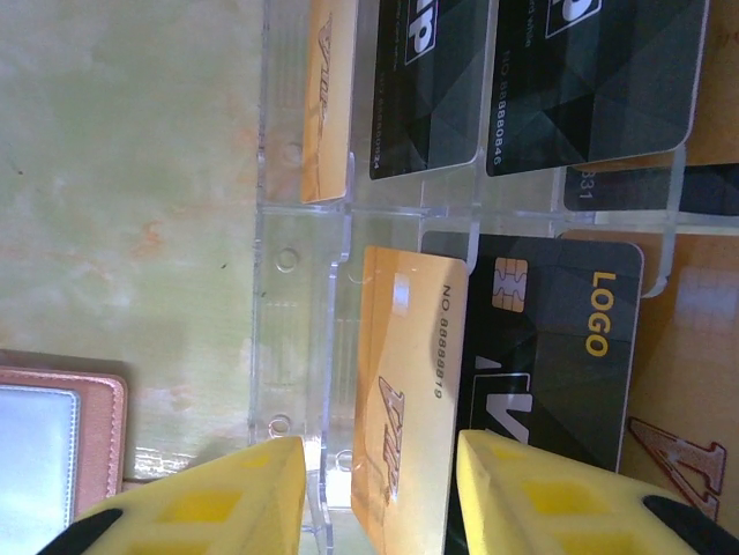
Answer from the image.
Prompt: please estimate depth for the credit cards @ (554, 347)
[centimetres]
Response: 8.7cm

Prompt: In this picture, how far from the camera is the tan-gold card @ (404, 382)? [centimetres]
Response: 11.3cm

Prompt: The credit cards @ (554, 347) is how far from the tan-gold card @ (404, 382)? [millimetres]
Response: 40mm

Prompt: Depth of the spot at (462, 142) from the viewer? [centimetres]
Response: 9.2cm

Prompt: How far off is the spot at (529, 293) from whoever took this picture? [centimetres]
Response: 9.2cm

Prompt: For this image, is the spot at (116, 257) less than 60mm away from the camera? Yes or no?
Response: no

